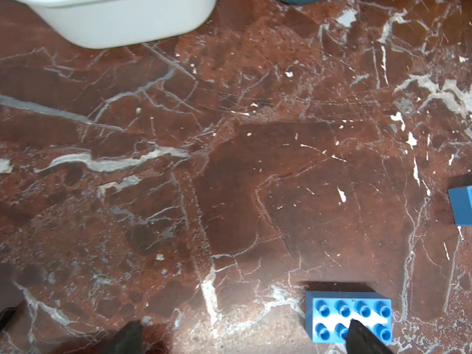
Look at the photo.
Moving the white tub near (104, 16) toward the blue brick near (334, 309): is that a move to the left or to the right in this view? Answer: right
Say the robot moves its gripper 3.1 cm forward in the direction it's pointing. Would the fingertips end up short of where they'd be level with the blue brick near (334, 309)? Return a boolean. Answer: true
As seen in the frame, should the white tub near (104, 16) be carried up or down to reach the blue brick near (334, 309)? Answer: down
